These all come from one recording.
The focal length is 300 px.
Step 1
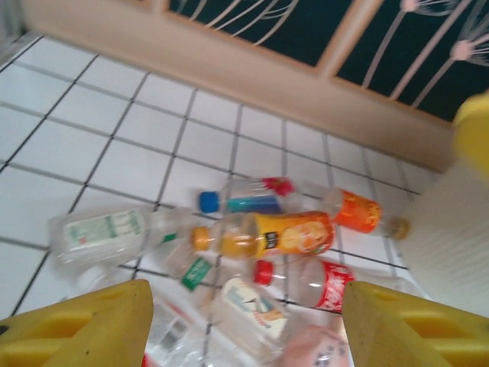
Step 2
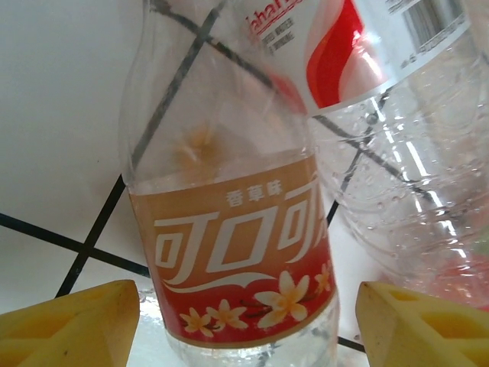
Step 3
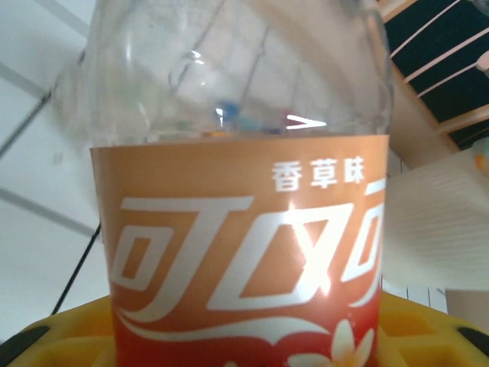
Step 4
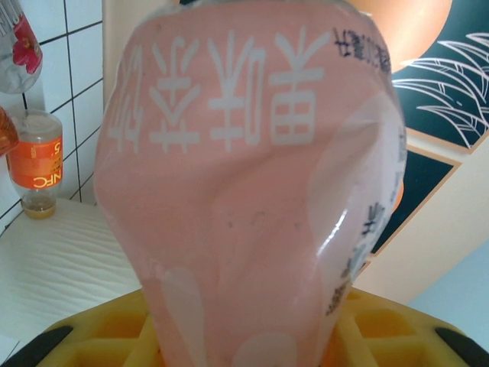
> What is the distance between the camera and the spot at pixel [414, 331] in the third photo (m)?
That's 0.064 meters.
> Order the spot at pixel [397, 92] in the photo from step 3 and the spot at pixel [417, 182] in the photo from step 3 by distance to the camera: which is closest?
It's the spot at pixel [417, 182] in the photo from step 3.
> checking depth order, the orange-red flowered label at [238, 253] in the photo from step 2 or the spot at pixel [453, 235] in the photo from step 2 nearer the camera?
Closer: the orange-red flowered label at [238, 253] in the photo from step 2
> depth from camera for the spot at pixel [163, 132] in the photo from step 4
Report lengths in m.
Roughly 0.063 meters.
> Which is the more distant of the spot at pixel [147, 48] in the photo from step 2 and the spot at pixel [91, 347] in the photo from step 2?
It's the spot at pixel [147, 48] in the photo from step 2.
